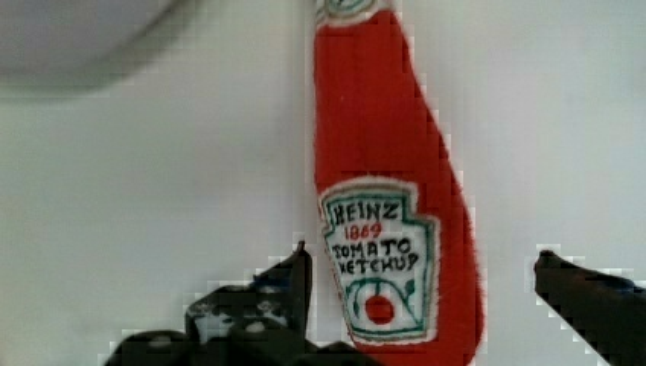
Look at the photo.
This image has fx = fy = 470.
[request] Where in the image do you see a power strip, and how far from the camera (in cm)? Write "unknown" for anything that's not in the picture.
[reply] unknown
[request] how much further back is point [189, 148] compared to point [460, 258]
[reply] Seen from the camera, point [189, 148] lies further off than point [460, 258] by about 4.1 centimetres.
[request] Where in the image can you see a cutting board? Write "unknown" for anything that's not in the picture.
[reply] unknown
[request] Tell which is farther away: point [369, 66] or point [8, 217].
[reply] Measured from the camera, the farther of point [369, 66] and point [8, 217] is point [8, 217].
